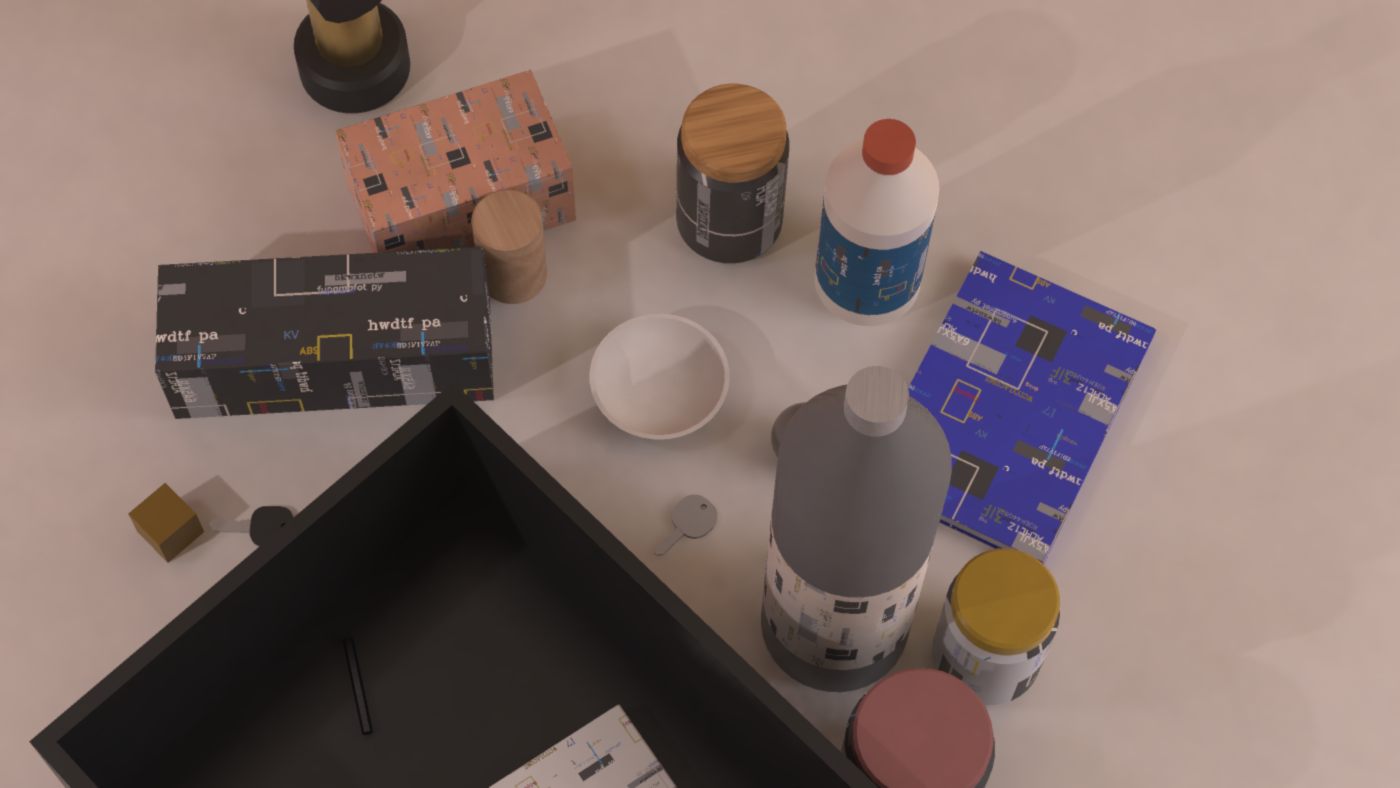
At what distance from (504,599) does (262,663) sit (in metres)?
0.14

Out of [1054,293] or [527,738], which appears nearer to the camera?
[527,738]

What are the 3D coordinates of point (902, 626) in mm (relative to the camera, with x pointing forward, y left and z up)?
(1345, -113, -130)

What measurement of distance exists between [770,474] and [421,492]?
0.703ft

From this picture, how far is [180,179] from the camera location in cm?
154.8

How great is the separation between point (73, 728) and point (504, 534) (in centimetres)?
29.1

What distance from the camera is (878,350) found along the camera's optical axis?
1502 mm

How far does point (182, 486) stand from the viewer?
1.46 meters

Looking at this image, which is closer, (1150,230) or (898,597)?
(898,597)

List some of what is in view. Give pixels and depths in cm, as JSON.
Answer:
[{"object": "key", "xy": [257, 523], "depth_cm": 144.2}, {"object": "book", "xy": [1024, 400], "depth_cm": 147.4}]

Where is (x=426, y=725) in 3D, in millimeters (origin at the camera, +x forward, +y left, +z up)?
(1389, 158, -192)

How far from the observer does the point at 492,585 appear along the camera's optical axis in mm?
1427

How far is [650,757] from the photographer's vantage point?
1370 millimetres

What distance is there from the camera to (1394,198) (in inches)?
61.23

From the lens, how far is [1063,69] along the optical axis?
1594mm

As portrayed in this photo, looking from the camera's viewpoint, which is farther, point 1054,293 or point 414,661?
point 1054,293

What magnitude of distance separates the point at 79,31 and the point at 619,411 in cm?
45.8

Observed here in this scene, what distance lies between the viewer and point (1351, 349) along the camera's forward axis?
1.51 metres
